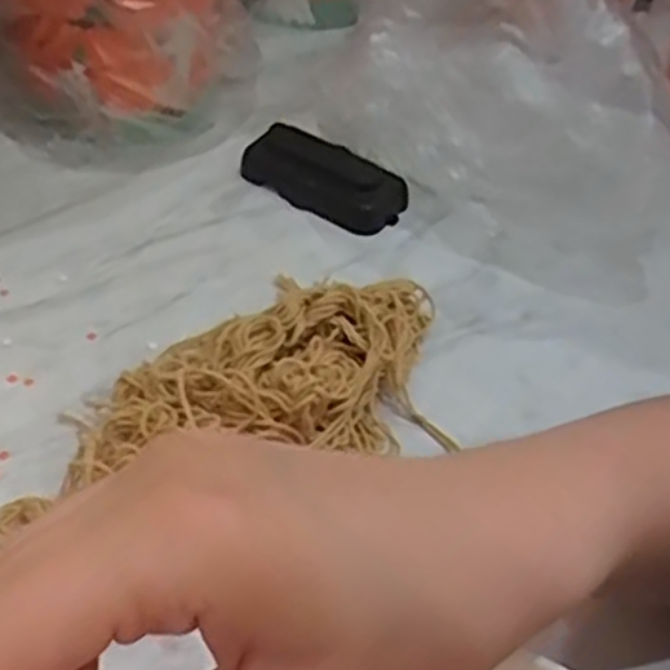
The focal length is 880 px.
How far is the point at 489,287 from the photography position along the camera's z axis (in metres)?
0.526

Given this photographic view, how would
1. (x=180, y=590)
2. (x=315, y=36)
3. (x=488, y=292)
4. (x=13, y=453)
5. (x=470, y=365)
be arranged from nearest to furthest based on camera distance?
(x=180, y=590) → (x=13, y=453) → (x=470, y=365) → (x=488, y=292) → (x=315, y=36)

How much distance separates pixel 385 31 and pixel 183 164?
15.8cm

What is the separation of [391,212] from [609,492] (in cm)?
34.3

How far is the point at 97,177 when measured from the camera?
570mm

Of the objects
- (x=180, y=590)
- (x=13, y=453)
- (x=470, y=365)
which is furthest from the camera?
(x=470, y=365)

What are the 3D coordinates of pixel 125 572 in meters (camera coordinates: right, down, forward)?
(-0.036, 0.041, 0.151)

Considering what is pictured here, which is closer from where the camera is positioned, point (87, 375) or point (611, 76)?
point (87, 375)

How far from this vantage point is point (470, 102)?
20.85 inches

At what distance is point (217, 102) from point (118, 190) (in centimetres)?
11.6

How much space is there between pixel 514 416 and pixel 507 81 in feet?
0.654

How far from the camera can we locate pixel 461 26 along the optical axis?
1.763 ft

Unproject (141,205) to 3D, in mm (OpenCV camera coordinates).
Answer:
(-119, -80, 543)

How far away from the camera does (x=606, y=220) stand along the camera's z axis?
1.676 feet

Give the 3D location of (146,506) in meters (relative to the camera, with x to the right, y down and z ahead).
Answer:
(-0.034, 0.031, 0.156)

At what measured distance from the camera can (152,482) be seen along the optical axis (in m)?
0.164

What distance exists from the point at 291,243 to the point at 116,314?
0.384 feet

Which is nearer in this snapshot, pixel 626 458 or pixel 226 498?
pixel 226 498

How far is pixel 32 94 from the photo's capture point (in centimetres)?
55.8

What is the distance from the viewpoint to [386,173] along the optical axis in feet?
1.830

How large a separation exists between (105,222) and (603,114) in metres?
0.298

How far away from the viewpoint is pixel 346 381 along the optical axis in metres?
0.406

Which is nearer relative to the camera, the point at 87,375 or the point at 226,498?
the point at 226,498
